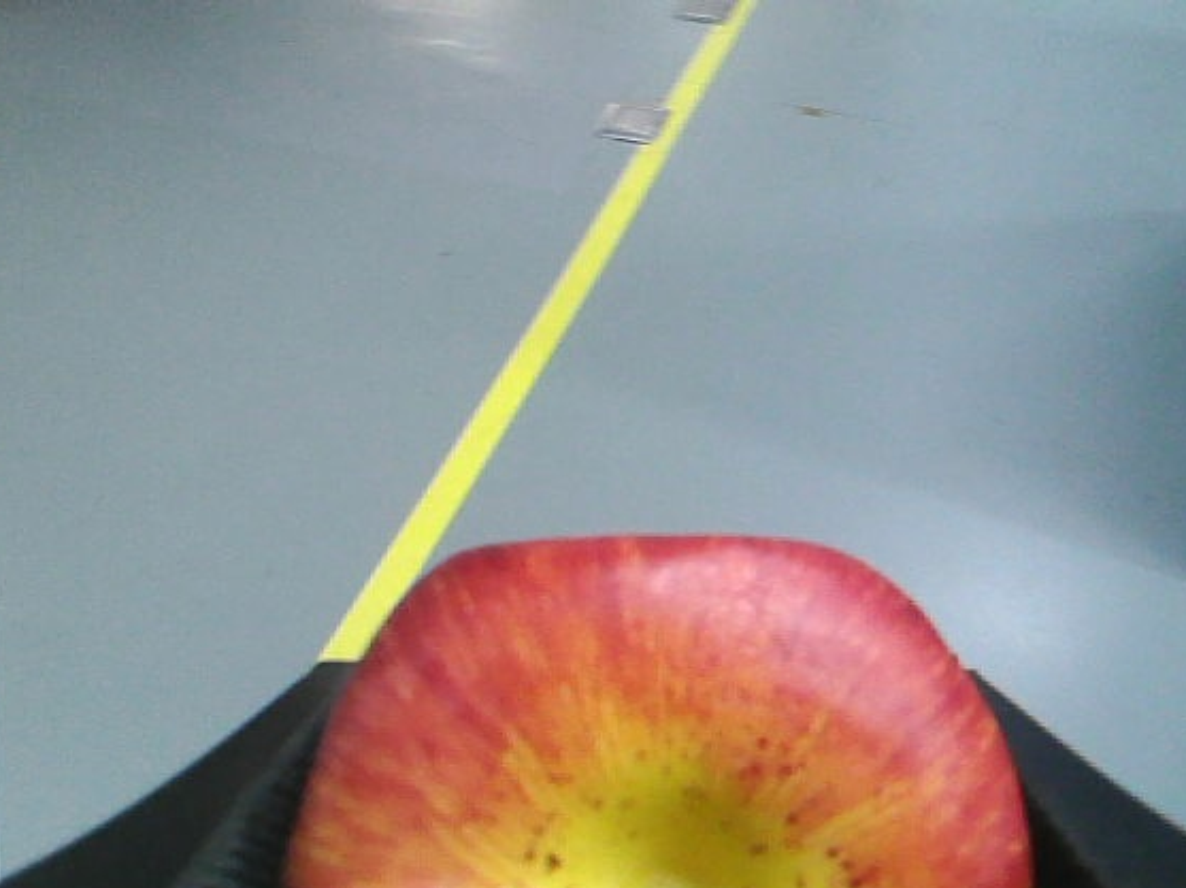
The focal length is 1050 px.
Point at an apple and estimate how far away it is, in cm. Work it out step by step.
Pixel: (637, 778)
Opposite edges: (309, 779), (1016, 779)
Span in pixels = 1016 - 309 = 707 px
Physical span: about 6.5 cm
Distance = focal length * physical span / span in pixels = 1050 * 6.5 / 707 = 9.7 cm
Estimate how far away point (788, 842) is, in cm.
9.5
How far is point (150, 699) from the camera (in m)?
1.280
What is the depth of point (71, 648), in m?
1.331
